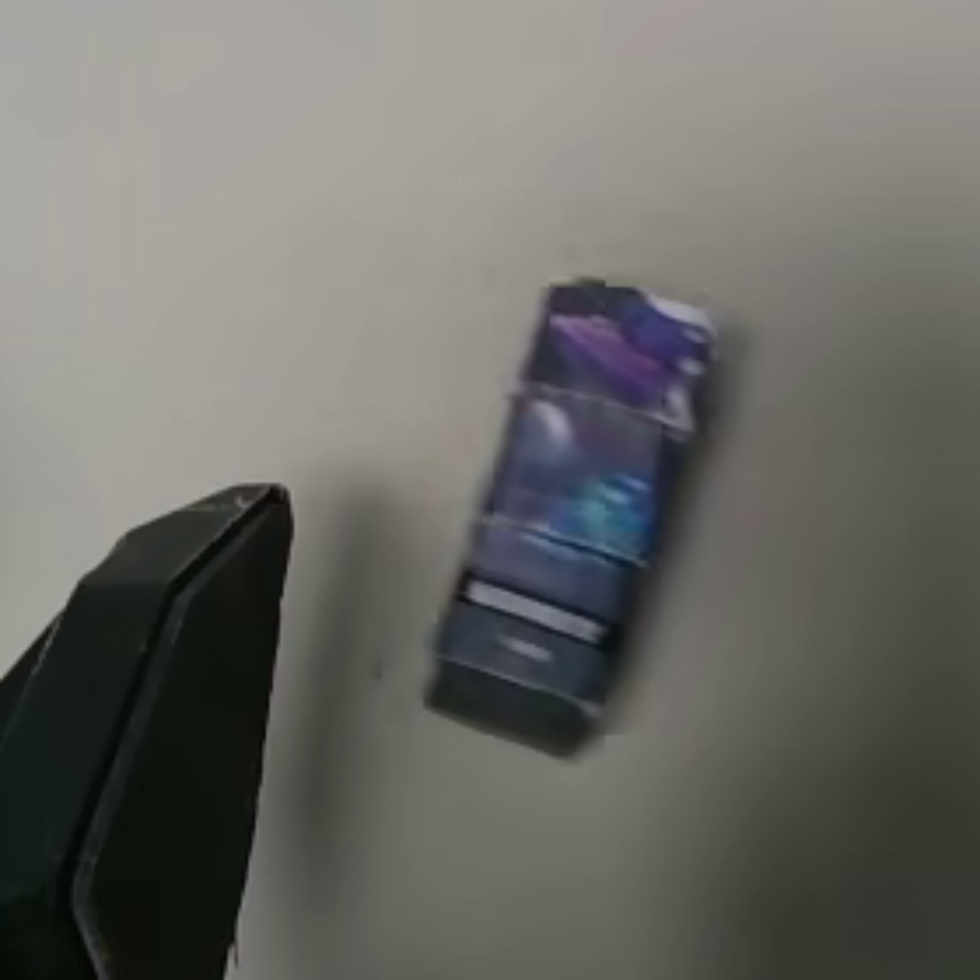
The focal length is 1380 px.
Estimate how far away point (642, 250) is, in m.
0.151
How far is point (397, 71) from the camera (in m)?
0.156
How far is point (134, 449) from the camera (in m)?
0.145
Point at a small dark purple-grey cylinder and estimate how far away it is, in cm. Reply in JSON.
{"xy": [575, 523], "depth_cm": 13.4}
